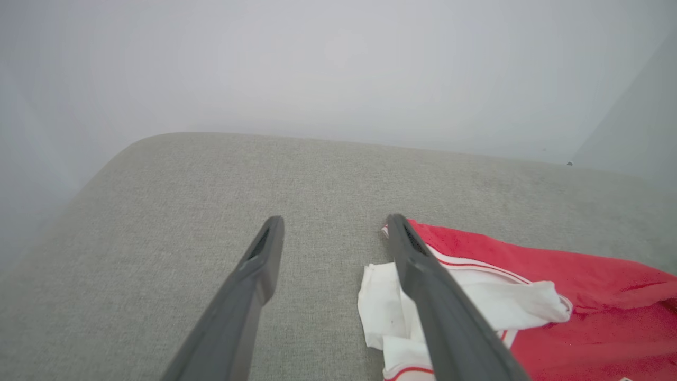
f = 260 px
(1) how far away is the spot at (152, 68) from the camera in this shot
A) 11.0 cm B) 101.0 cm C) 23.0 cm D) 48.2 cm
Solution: D
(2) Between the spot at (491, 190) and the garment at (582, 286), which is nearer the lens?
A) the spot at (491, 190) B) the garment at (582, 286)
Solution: B
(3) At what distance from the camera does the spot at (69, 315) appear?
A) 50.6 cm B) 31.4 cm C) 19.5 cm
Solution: C
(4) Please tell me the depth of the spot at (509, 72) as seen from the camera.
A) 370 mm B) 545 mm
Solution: B
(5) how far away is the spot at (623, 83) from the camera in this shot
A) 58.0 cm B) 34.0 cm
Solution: A
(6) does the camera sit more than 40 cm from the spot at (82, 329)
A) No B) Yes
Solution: A
